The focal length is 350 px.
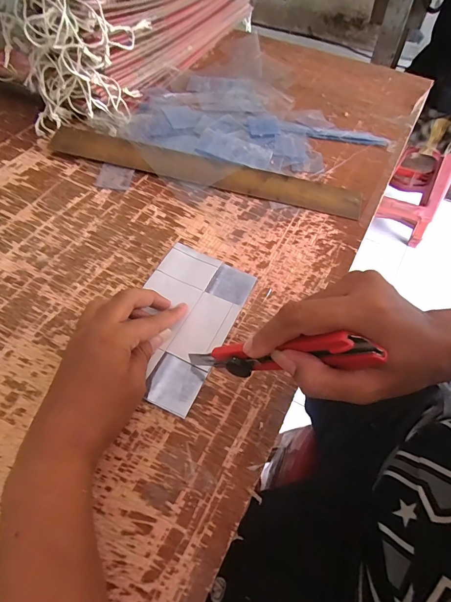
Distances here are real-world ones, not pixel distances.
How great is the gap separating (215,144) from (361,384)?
414 mm

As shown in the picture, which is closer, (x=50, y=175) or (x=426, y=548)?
(x=426, y=548)

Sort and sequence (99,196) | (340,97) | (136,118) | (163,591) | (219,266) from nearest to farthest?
(163,591)
(219,266)
(99,196)
(136,118)
(340,97)

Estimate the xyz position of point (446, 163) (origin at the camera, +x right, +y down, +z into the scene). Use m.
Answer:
(0.808, -0.501, 1.291)

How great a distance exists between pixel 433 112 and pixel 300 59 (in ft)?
2.475

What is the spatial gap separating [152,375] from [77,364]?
8.2 cm

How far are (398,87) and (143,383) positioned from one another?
711 millimetres

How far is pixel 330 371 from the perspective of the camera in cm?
22.8

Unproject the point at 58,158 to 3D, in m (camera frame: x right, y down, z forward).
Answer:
(-0.236, -0.202, 0.500)

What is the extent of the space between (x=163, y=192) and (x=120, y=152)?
0.304 ft

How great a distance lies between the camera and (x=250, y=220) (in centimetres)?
45.1

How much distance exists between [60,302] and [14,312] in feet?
0.146

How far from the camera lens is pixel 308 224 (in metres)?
0.454

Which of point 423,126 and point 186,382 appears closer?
point 186,382

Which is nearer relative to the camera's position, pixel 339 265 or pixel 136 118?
pixel 339 265

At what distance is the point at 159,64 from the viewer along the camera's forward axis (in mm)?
612

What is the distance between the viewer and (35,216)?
1.436 feet

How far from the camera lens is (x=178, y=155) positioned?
50.2 centimetres

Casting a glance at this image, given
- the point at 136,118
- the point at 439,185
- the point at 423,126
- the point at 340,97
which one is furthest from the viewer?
the point at 439,185

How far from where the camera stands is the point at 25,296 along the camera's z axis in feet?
1.215

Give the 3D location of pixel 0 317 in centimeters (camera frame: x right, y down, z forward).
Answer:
(-22.6, 1.7, 35.6)

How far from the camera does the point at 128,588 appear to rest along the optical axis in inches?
9.77

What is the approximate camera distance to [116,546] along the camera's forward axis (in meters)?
0.260
